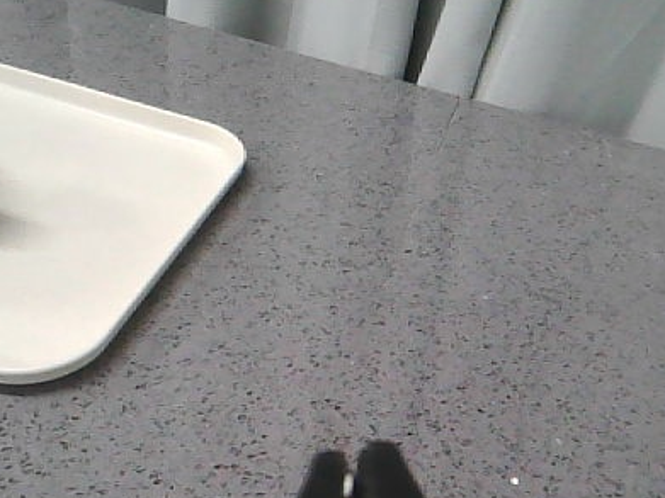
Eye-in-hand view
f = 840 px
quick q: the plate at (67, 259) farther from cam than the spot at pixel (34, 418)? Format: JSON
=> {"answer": true}
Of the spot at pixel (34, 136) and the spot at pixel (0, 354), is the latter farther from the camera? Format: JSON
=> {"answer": false}
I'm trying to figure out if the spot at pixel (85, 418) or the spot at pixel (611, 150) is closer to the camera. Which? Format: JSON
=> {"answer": "spot at pixel (85, 418)"}
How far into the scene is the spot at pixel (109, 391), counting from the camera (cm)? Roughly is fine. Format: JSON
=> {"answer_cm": 33}
